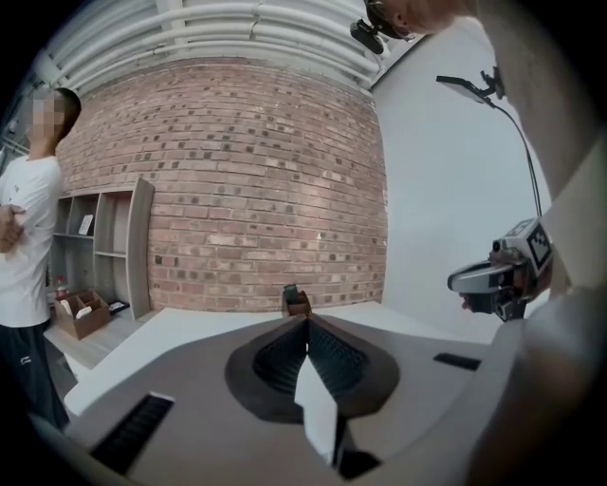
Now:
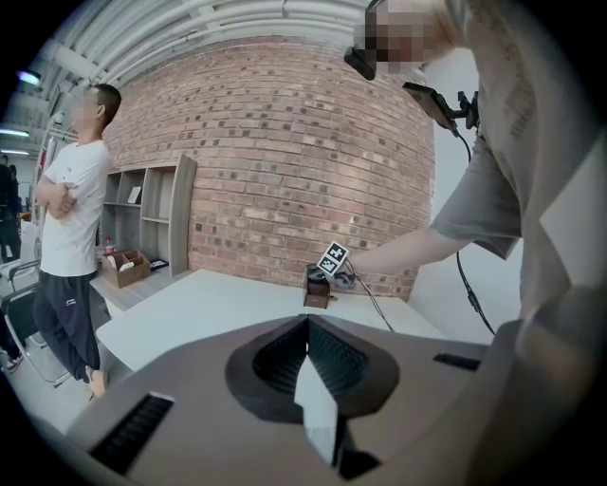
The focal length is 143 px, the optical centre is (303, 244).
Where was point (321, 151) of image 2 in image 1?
[284, 172]
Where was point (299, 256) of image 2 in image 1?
[272, 279]
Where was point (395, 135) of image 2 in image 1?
[350, 154]
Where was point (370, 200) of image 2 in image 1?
[333, 216]
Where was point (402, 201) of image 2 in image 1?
[361, 213]
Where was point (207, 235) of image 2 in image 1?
[168, 269]
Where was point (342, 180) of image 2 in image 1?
[306, 199]
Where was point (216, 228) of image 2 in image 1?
[178, 259]
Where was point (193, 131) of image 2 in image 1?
[151, 152]
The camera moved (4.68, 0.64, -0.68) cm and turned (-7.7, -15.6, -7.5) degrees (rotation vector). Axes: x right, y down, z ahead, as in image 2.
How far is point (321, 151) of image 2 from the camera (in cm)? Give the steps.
Same point in image 1: (284, 172)
Lens distortion: too large to triangulate
Depth by eye ≈ 64.0 cm
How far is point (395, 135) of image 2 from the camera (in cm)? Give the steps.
Same point in image 1: (350, 154)
Lens distortion: too large to triangulate
Depth by eye ≈ 63.0 cm
